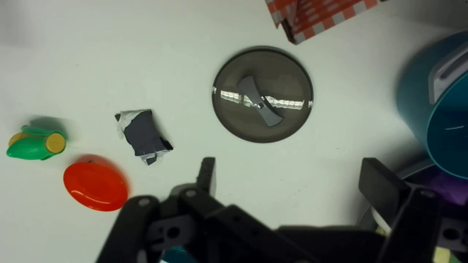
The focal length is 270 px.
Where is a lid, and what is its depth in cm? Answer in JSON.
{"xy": [262, 86], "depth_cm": 29.3}
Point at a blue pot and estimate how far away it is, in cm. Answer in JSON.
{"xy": [433, 85], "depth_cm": 19.8}
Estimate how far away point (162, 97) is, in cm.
31.7
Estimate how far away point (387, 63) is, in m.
0.263
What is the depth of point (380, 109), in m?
0.287
